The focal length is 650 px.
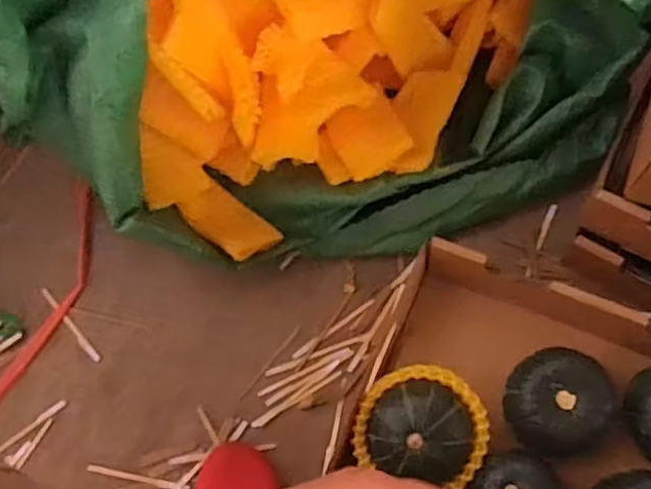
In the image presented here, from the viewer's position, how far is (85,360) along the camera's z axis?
2.334 feet

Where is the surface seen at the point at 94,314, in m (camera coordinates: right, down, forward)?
(-0.243, 0.080, 0.732)

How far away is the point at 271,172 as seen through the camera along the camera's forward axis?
713mm

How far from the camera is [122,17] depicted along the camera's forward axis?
538 millimetres

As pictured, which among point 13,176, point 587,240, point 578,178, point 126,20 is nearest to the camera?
point 126,20

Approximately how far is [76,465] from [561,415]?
18.89 inches

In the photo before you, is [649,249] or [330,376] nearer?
[649,249]

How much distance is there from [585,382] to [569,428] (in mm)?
41

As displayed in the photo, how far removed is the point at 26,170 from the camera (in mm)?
809

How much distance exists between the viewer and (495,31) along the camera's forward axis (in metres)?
0.724

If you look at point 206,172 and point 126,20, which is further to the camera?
point 206,172

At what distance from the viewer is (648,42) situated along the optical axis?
0.617 metres

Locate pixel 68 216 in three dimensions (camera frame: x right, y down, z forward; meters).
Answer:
(-0.291, -0.027, 0.806)

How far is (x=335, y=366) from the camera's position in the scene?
2.178 feet

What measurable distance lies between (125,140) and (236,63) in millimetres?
131

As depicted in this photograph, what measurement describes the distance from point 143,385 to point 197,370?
59mm

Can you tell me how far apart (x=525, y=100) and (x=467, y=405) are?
0.326m

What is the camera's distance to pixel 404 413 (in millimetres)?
494

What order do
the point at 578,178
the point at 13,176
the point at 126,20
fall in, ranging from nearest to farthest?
the point at 126,20 < the point at 578,178 < the point at 13,176

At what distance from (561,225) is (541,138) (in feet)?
0.355

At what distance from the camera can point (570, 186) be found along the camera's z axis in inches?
27.71

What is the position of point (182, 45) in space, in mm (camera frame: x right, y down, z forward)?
(-116, -164, 598)

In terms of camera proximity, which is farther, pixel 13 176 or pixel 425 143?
pixel 13 176
